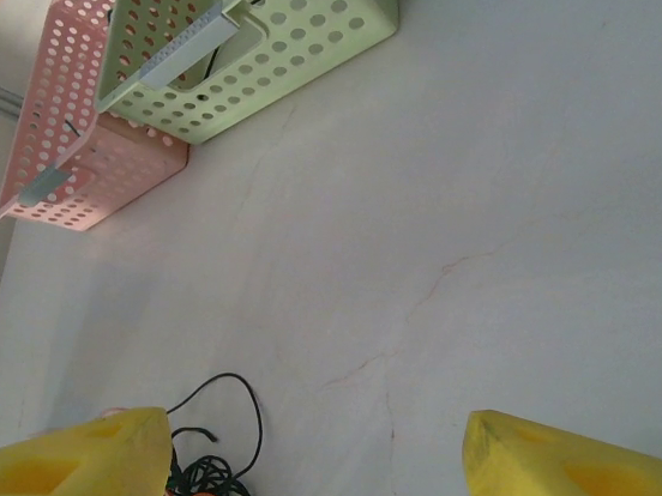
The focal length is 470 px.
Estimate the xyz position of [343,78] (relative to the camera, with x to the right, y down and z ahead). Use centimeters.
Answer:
(0.7, -10.3, 29.1)

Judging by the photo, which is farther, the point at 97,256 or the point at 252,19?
the point at 97,256

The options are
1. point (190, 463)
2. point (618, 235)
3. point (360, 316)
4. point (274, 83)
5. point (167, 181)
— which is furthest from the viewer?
point (167, 181)

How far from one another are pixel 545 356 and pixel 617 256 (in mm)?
43

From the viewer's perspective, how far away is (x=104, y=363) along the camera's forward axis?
38.8cm

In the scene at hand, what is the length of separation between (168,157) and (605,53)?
0.984 feet

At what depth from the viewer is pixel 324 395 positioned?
23.2cm

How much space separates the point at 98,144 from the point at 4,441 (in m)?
0.377

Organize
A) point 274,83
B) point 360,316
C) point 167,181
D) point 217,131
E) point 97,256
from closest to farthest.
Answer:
1. point 360,316
2. point 274,83
3. point 217,131
4. point 167,181
5. point 97,256

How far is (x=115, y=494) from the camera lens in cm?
6.8

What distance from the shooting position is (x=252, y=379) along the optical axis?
267mm

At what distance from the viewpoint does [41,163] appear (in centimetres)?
48.1

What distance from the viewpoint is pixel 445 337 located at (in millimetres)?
200

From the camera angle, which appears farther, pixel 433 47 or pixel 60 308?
pixel 60 308

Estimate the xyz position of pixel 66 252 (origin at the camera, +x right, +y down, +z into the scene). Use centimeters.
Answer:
(-30.1, 0.5, 52.0)

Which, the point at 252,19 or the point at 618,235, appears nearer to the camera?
the point at 618,235

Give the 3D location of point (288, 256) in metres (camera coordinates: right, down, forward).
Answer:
(-0.025, 0.005, 0.277)

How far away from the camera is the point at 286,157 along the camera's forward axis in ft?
1.002

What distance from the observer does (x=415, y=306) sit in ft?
0.700

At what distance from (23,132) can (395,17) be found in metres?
0.414

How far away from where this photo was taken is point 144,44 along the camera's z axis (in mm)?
365

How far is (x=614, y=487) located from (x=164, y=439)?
0.254 feet

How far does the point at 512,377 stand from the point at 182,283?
0.244 metres
